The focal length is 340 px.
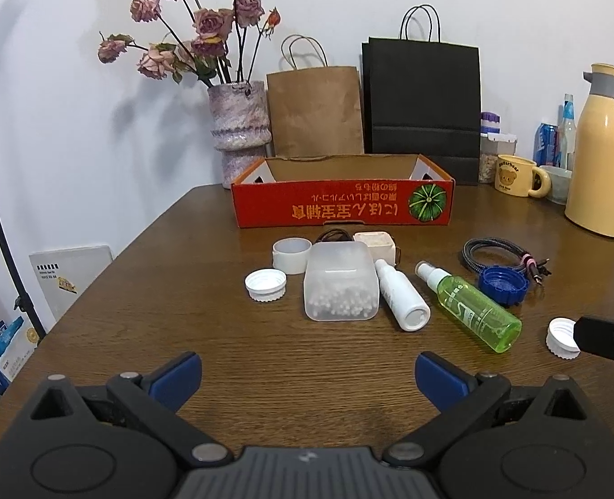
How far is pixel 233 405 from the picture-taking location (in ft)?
0.708

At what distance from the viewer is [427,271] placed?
1.058ft

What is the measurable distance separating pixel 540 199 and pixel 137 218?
1.064 m

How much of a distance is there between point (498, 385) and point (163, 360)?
0.851ft

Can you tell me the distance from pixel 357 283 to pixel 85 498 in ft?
0.867

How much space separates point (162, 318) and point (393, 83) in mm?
629

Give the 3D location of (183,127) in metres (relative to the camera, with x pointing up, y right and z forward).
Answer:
(0.322, -0.321, 0.797)

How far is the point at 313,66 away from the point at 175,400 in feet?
2.620

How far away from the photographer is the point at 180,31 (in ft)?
2.230

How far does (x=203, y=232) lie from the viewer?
1.717ft

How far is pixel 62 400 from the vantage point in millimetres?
69

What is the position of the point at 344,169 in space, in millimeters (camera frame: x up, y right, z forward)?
(169, 79, 693)

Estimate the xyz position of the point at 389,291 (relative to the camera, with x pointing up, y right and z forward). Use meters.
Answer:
(-0.038, 0.074, 0.296)

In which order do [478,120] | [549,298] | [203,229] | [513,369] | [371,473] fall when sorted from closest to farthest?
[371,473]
[513,369]
[549,298]
[203,229]
[478,120]

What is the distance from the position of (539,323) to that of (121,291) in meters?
0.470

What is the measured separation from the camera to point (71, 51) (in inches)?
26.45

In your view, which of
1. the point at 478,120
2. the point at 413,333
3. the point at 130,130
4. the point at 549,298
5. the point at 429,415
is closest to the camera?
the point at 429,415

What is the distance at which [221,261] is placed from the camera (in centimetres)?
42.5

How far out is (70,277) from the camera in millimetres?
986

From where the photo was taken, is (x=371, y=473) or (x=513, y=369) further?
(x=513, y=369)

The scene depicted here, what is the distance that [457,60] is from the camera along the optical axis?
1.973 ft

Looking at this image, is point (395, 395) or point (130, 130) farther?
point (130, 130)

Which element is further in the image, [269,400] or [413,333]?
[413,333]
